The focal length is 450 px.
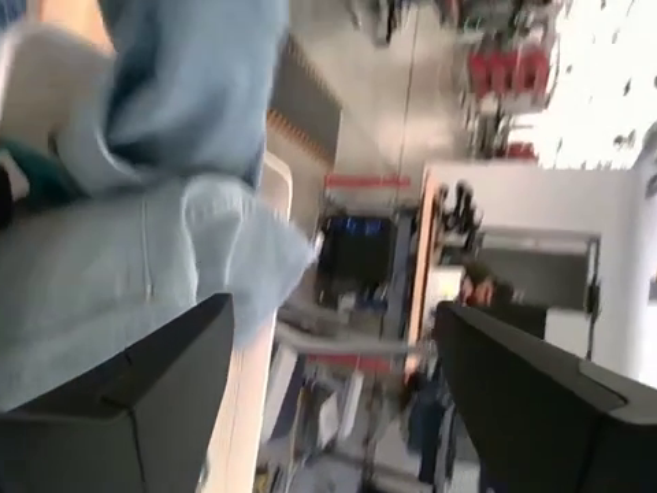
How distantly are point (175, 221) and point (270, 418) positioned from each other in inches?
35.98

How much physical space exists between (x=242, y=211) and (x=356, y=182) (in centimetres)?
297.9

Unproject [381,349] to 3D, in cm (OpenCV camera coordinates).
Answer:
(12.7, 25.4, 111.4)

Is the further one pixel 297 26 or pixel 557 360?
pixel 297 26

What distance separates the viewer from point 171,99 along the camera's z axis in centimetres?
24.9

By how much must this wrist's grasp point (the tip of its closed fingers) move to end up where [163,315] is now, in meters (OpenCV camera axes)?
(-0.098, 0.022, 0.145)

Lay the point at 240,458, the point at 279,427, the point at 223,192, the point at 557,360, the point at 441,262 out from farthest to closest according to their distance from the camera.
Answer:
1. the point at 441,262
2. the point at 279,427
3. the point at 240,458
4. the point at 223,192
5. the point at 557,360

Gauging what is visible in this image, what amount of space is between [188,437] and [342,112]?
10.972ft

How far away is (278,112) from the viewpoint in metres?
2.415

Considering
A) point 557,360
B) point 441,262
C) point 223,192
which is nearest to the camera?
point 557,360

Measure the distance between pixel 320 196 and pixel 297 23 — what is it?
1.101 metres

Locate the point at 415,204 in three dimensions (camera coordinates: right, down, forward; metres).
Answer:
(0.602, -0.295, 3.214)

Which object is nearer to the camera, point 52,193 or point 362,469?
point 52,193

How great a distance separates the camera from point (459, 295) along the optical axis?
2821 mm

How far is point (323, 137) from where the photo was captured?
301.6 cm

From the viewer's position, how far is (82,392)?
57mm

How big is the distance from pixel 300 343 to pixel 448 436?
1.574 meters

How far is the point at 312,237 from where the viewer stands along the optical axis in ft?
10.086

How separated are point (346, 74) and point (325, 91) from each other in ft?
1.368

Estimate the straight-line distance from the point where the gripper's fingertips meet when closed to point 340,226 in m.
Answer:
3.065

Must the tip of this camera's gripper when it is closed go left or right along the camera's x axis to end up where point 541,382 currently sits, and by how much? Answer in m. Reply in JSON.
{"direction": "right", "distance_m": 0.031}

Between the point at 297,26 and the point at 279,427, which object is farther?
the point at 297,26

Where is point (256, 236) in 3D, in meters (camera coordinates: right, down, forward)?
(-0.056, -0.008, 0.342)

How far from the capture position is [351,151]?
11.429 feet

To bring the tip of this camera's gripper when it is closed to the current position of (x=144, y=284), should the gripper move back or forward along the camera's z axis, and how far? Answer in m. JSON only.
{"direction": "forward", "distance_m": 0.144}

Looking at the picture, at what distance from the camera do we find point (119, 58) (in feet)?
0.784

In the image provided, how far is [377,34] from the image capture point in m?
3.727
